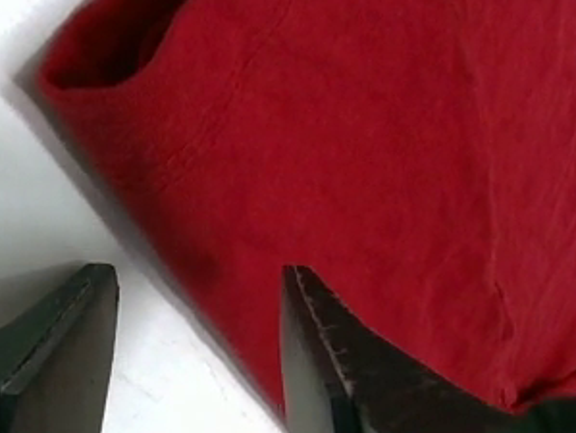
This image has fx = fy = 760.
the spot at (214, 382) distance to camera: 7.7 inches
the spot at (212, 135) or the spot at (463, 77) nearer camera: the spot at (212, 135)
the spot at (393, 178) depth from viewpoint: 9.0 inches
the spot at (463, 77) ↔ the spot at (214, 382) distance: 4.9 inches
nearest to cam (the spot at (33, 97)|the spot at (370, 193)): the spot at (33, 97)
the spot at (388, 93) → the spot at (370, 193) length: 1.2 inches
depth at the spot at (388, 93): 8.2 inches
